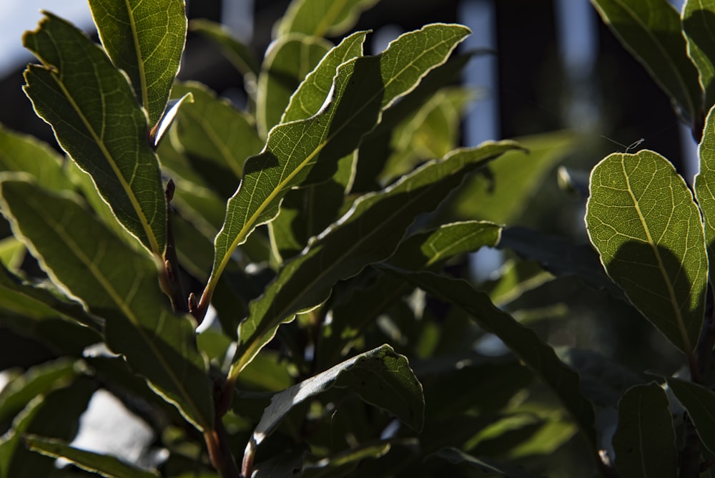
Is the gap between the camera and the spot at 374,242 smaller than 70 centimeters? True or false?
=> true
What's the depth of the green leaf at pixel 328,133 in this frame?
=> 26.5 centimeters
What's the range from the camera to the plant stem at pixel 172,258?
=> 27.1 centimeters
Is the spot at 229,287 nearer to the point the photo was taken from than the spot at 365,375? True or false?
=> false
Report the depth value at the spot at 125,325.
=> 24.7 centimeters
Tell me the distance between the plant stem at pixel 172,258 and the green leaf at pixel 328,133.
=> 4.7 centimeters
